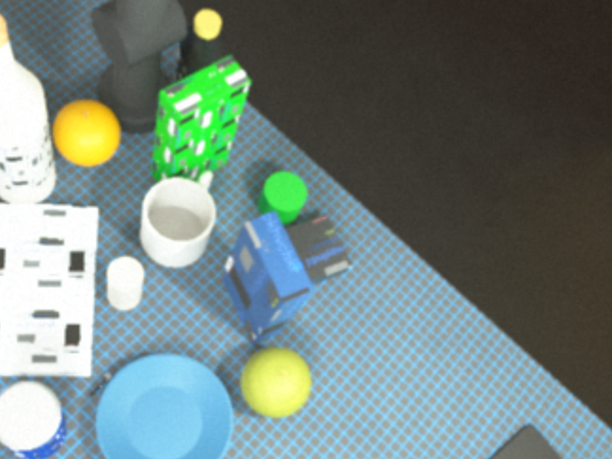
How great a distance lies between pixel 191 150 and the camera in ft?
2.939

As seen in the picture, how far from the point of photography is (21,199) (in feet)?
2.990

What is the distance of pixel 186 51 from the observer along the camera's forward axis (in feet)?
3.082

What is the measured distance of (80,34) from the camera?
103.6 centimetres

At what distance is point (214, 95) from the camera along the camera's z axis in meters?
0.821

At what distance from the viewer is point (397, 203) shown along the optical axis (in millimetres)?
1860

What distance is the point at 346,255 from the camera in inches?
38.45

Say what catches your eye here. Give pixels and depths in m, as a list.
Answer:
- can [29,420]: 0.721 m
- box [265,278]: 0.793 m
- cylinder [282,197]: 0.963 m
